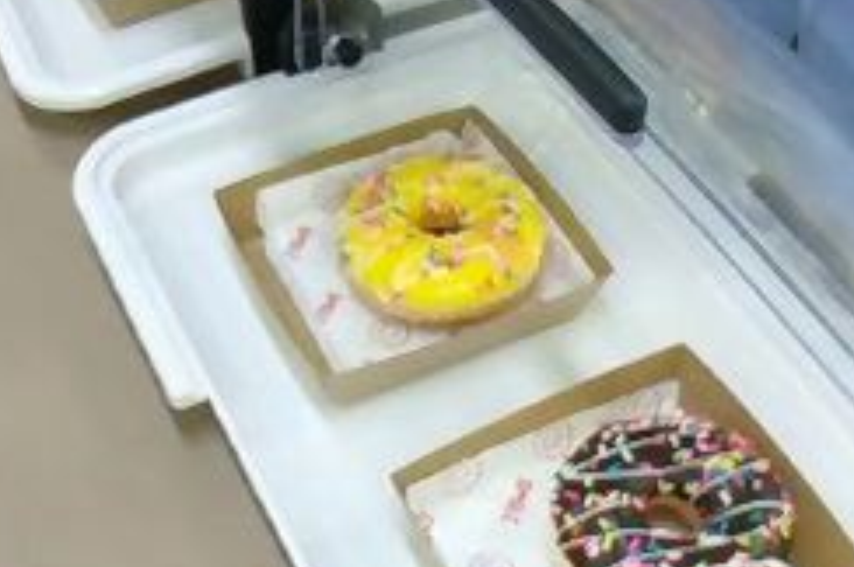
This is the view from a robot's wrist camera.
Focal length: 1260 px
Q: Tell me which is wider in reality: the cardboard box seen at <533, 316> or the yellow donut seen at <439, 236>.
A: the cardboard box
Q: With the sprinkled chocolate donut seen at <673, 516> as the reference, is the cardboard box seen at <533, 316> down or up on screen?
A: up
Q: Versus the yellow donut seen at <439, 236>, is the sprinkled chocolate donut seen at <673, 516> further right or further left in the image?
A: right
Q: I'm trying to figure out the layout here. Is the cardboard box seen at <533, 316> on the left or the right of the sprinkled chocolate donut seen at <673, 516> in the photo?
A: left
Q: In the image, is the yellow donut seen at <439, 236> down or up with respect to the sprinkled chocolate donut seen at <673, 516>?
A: up
